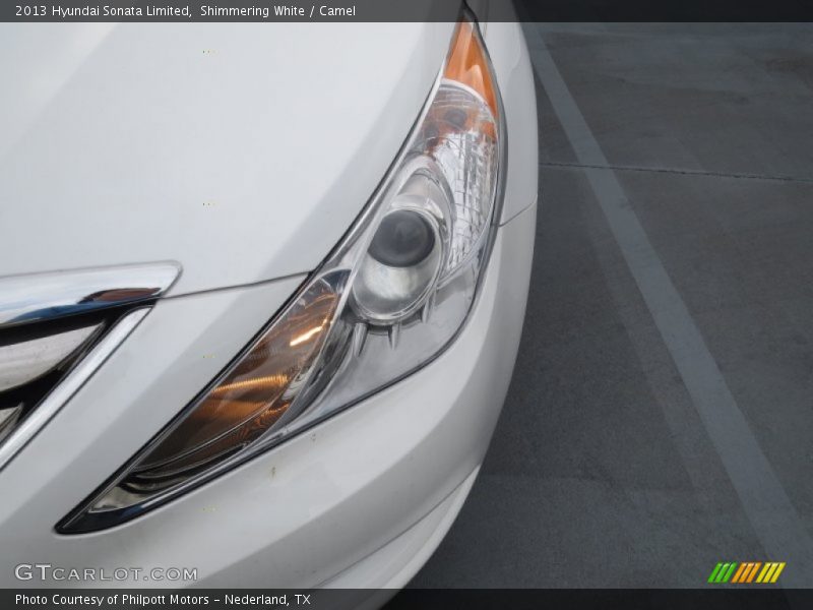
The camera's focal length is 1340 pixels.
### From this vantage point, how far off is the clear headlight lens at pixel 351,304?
Approximately 4.0 feet.

